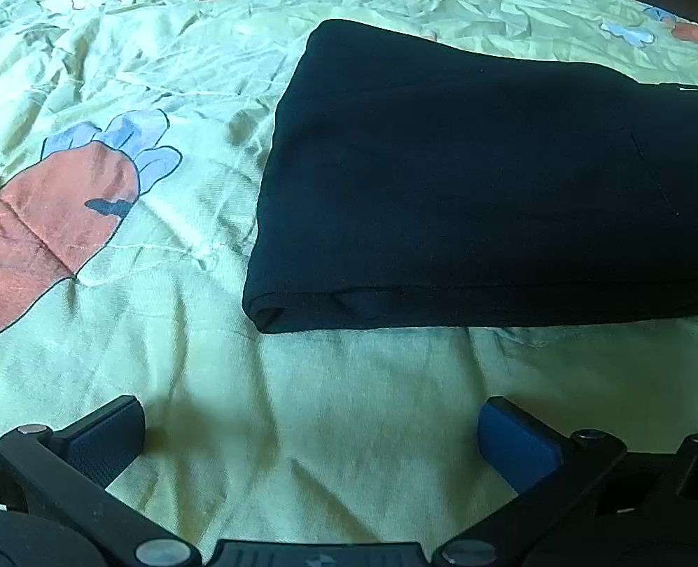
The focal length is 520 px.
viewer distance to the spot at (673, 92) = 262 mm
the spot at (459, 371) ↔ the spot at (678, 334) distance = 95 mm
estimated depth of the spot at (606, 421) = 153 mm
